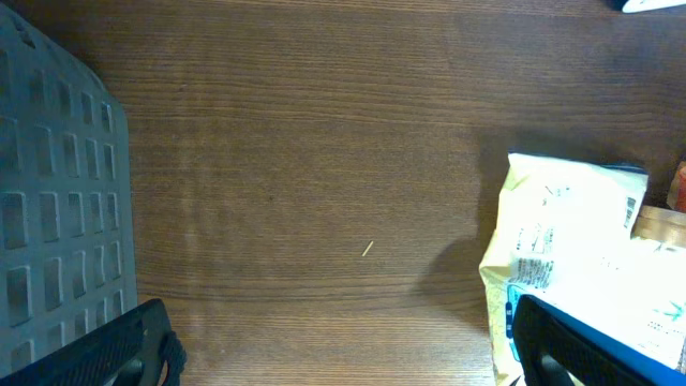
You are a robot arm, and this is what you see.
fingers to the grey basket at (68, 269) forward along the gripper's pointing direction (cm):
10
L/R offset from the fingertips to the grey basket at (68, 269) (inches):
7 to the left
